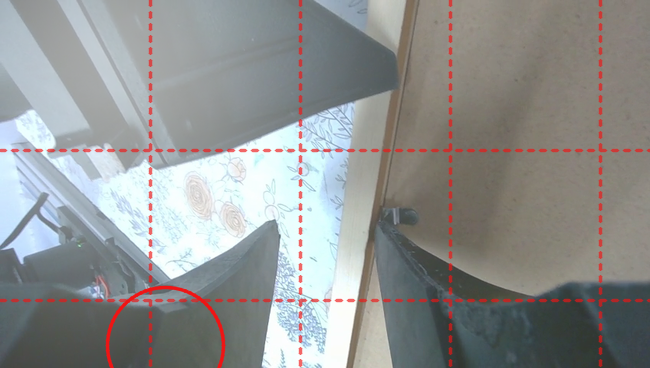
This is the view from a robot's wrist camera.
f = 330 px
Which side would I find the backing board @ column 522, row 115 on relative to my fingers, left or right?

right

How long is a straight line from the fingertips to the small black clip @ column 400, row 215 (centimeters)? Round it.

3 centimeters

